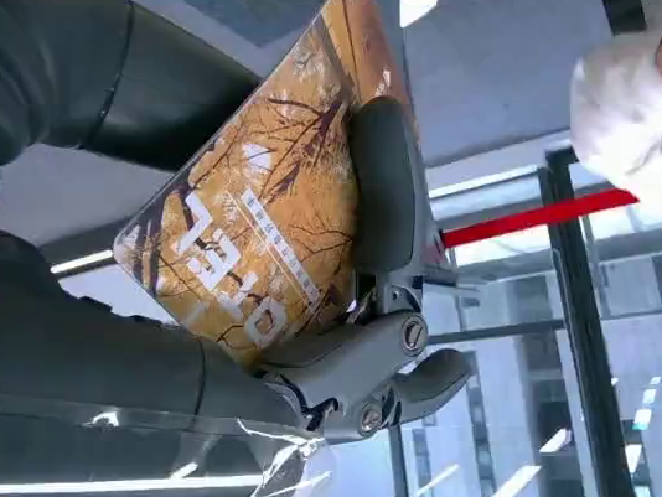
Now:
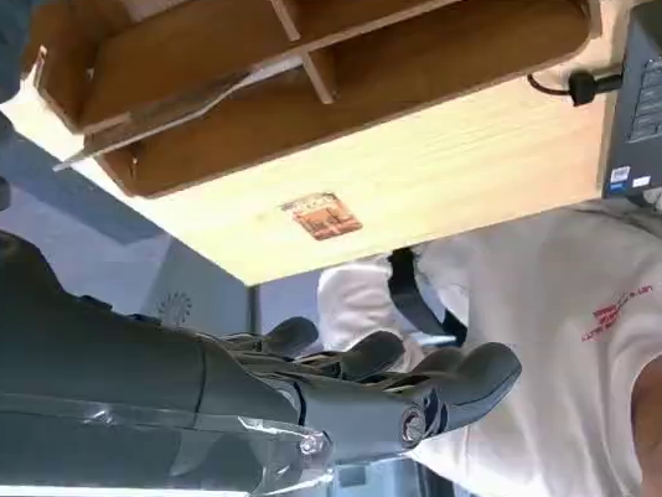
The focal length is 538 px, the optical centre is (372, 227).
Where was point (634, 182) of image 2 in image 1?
out of view
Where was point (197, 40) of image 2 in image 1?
out of view
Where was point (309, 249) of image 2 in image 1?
out of view
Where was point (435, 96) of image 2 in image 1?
out of view
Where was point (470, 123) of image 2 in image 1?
out of view
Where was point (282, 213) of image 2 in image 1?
out of view
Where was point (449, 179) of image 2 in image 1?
out of view
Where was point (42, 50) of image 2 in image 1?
out of view
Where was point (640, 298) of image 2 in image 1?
out of view
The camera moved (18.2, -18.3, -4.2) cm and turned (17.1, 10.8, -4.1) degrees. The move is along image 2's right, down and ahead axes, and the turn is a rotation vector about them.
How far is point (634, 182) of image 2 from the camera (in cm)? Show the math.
Same point in image 1: out of view, so can't triangulate
Estimated depth ≈ 52.9 cm
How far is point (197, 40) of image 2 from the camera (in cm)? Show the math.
Same point in image 1: out of view, so can't triangulate
Estimated depth ≈ 21.5 cm
